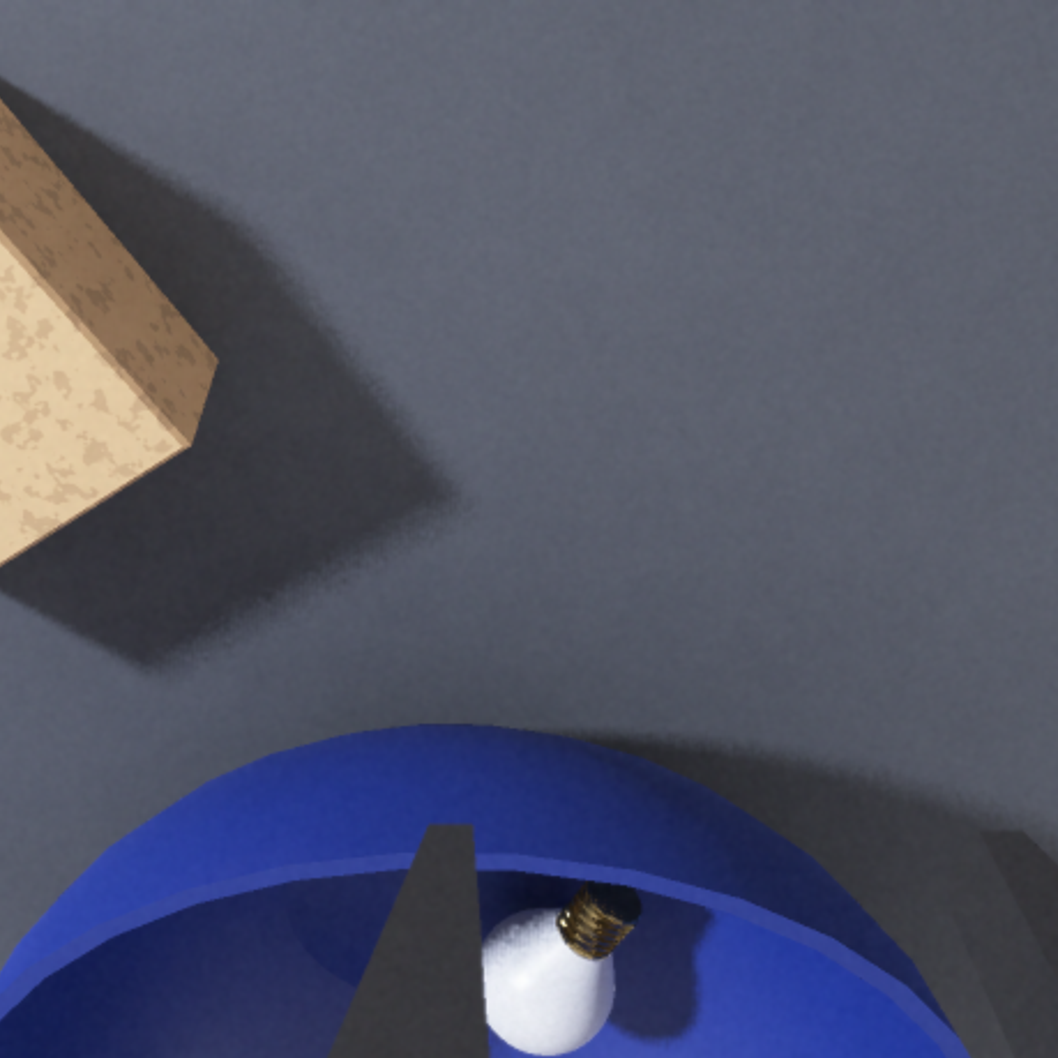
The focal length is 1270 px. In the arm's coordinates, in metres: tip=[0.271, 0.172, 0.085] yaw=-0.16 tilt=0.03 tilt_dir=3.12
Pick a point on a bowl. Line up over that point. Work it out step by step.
Bowl: at (307, 946)
Where the gripper would land: (600, 376)
Gap right in the image ~ -0.049 m
Gap up in the image ~ -0.135 m
Image right, in the arm's axes = (cos(yaw), sin(yaw)) = (cos(-0.16), sin(-0.16)) = (0.987, -0.159)
Image up, in the arm's axes = (-sin(yaw), cos(yaw)) = (0.159, 0.987)
Move = gap right * image right + gap up * image up = -0.049 * (0.987, -0.159) + (-0.135) * (0.159, 0.987) = (-0.070, -0.125) m
Target = tip + move = (0.271, 0.172) + (-0.070, -0.125) = (0.201, 0.047) m
Length of the move = sqrt((-0.070)**2 + (-0.125)**2) = 0.143 m
Already lined up (within 0.02 m)? 0.143 >= 0.02, so no
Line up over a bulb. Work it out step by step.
Bulb: at (556, 969)
Where the gripper would land: (600, 376)
Gap right in the image ~ 0.000 m
Gap up in the image ~ -0.109 m
Image right, in the arm's axes = (cos(yaw), sin(yaw)) = (cos(-0.16), sin(-0.16)) = (0.987, -0.159)
Image up, in the arm's axes = (-sin(yaw), cos(yaw)) = (0.159, 0.987)
Move = gap right * image right + gap up * image up = 0.000 * (0.987, -0.159) + (-0.109) * (0.159, 0.987) = (-0.017, -0.108) m
Target = tip + move = (0.271, 0.172) + (-0.017, -0.108) = (0.254, 0.064) m
Length of the move = sqrt((-0.017)**2 + (-0.108)**2) = 0.109 m
Already lined up (within 0.02 m)? 0.109 >= 0.02, so no
